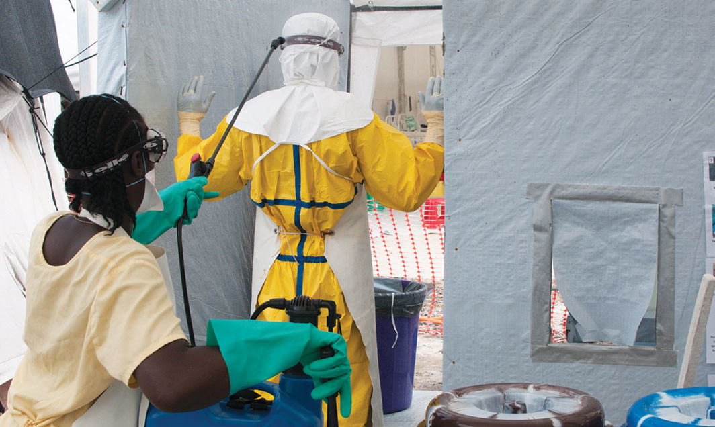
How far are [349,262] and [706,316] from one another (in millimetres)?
1295

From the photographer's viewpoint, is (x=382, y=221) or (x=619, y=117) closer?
(x=619, y=117)

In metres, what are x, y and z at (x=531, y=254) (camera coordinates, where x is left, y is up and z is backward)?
(-0.61, -0.15, -2.27)

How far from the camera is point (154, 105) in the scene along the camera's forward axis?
2652 millimetres

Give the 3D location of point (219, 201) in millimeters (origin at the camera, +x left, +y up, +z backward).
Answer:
(674, 61, -3141)

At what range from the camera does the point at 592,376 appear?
2.27 m

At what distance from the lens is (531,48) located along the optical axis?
2246 millimetres

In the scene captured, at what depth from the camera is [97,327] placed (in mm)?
1165

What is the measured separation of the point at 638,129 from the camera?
7.29ft

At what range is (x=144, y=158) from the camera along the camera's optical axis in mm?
1380

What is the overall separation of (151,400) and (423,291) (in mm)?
2595

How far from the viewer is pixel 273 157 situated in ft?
8.16

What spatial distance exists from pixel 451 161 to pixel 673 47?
837 millimetres

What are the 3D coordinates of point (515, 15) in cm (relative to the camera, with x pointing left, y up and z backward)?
(-55, 69, -224)

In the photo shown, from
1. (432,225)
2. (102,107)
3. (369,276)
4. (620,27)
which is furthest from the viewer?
(432,225)

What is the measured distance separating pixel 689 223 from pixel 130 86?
2.12 metres

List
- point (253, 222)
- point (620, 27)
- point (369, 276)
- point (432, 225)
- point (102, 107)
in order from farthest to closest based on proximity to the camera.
point (432, 225)
point (253, 222)
point (369, 276)
point (620, 27)
point (102, 107)

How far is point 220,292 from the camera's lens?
3182mm

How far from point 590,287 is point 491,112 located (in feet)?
2.32

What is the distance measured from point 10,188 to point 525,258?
7.45 feet

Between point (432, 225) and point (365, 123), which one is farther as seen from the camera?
point (432, 225)

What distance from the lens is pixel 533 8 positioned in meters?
2.24

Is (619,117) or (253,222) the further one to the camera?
(253,222)
